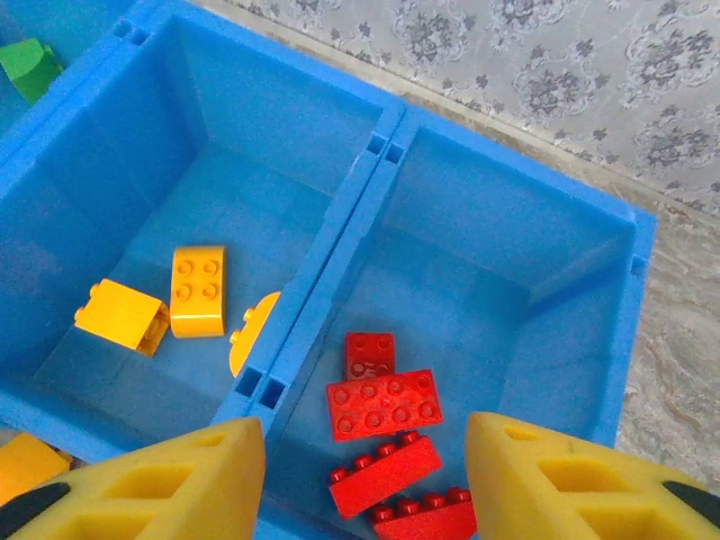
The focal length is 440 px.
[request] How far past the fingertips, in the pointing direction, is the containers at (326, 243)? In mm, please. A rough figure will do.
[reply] The containers at (326, 243): 125 millimeters.
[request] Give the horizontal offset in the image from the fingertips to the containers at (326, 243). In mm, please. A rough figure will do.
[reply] Around 17 millimeters to the left.
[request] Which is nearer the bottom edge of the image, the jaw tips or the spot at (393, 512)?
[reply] The spot at (393, 512) is closer to the bottom edge than the jaw tips.
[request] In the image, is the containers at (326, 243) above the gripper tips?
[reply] Yes.
